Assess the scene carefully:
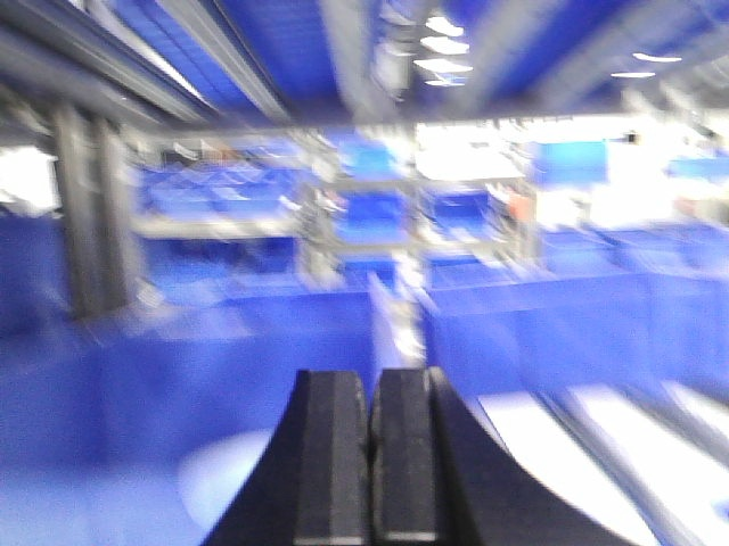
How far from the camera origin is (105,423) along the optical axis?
0.684m

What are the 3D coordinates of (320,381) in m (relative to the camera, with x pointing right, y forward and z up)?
(-0.008, 0.109, -0.025)

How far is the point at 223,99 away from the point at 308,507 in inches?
41.35

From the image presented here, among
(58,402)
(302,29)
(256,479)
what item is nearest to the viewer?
(256,479)

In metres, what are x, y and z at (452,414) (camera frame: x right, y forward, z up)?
(0.016, 0.099, -0.028)

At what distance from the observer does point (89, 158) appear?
892 millimetres

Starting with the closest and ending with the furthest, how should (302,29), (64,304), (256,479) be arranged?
(256,479), (302,29), (64,304)

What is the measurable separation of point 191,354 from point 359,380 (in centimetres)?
62.7

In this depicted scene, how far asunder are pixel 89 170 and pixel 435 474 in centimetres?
92.8

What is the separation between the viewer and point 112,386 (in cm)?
68.9

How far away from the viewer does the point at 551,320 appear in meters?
0.819

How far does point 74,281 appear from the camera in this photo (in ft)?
2.893

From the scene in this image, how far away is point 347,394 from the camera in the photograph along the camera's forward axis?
0.339 ft

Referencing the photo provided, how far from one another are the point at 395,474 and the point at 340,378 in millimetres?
25

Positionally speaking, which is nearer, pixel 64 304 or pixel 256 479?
pixel 256 479

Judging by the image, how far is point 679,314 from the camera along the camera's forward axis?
33.11 inches

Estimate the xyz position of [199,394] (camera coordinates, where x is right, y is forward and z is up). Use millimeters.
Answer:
(-204, 706, -175)

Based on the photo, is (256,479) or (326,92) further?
(326,92)

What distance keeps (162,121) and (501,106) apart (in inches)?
25.59

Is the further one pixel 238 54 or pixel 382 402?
pixel 238 54

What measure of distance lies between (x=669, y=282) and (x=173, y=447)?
2.386 feet

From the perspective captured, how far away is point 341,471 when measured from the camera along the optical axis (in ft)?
0.272

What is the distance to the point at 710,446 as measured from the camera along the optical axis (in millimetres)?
685
